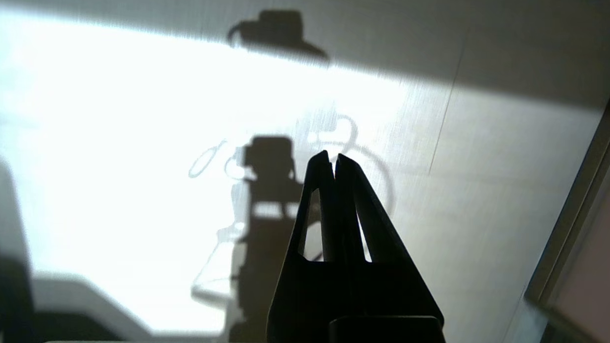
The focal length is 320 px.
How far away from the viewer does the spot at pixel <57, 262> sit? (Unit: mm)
roughly 415mm
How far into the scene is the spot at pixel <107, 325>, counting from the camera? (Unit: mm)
roughly 454mm
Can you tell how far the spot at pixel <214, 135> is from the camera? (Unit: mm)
roughly 399mm
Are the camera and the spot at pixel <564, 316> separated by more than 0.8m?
no
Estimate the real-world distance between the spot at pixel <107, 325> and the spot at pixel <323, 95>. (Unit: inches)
roughly 17.6in
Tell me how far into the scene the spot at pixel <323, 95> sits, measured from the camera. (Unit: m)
roughly 0.405m
